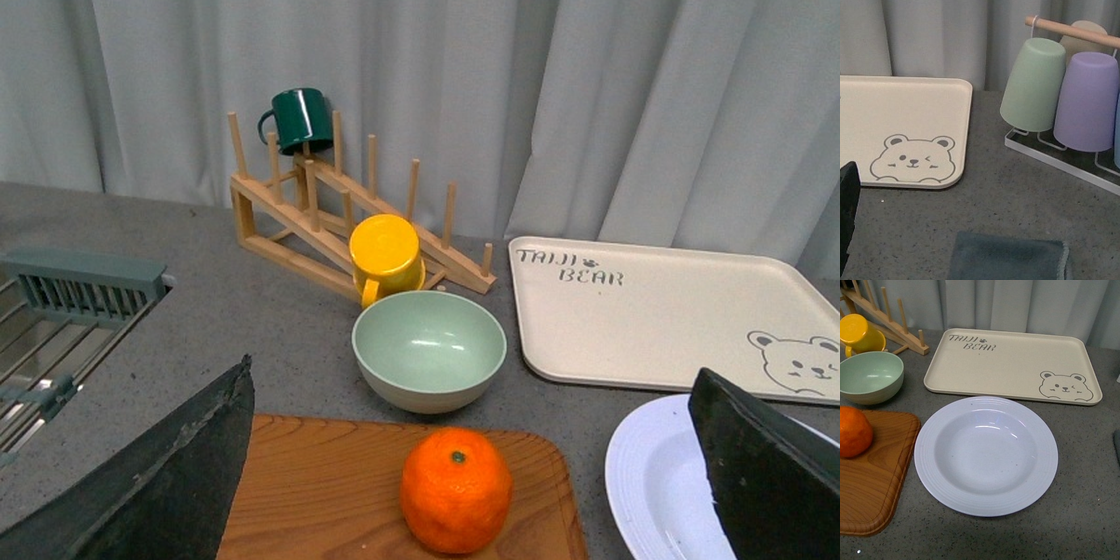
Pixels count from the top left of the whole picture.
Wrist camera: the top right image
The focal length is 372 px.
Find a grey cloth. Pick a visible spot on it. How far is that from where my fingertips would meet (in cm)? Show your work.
Where the fingertips would meet: at (1002, 171), depth ≈ 10.0 cm
Grey cloth: at (1006, 270), depth ≈ 36.7 cm
Forward = object depth - fingertip depth = 36.7 - 10.0 = 26.7 cm
Right of the fingertips ≈ 2.5 cm
Down from the fingertips ≈ 15.9 cm
Total distance = √(forward² + right² + down²) = √(26.7² + 2.5² + 15.9²) = 31.2 cm
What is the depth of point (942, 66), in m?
0.684
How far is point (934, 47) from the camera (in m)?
0.663
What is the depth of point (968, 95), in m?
0.658
